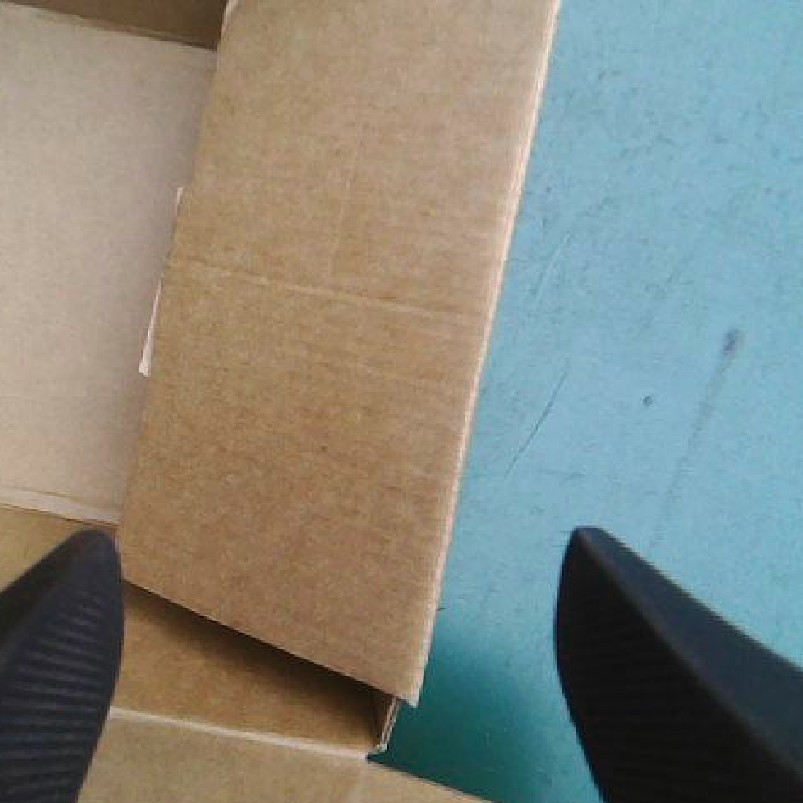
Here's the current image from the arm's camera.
Moving straight along its axis, the tool tip reaches the level of the teal-green cover at (685, 255) after 20.5 centimetres.
To center the teal-green cover at (685, 255) on the tool axis, the gripper moves 13.1 centimetres right and 0.2 centimetres up.
